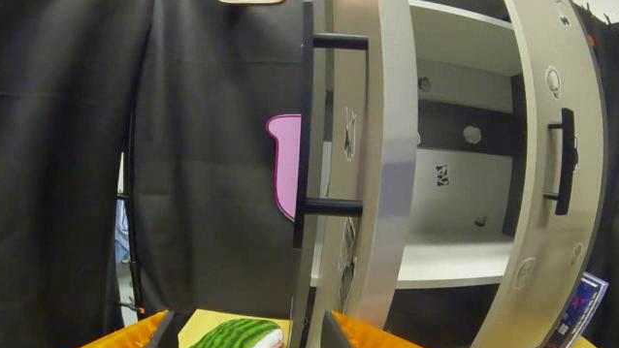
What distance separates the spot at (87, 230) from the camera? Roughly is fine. approx. 48 cm
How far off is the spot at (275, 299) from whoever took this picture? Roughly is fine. approx. 74 cm
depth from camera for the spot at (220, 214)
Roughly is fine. approx. 72 cm
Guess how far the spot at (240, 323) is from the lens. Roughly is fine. approx. 54 cm
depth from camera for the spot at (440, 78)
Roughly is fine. approx. 62 cm
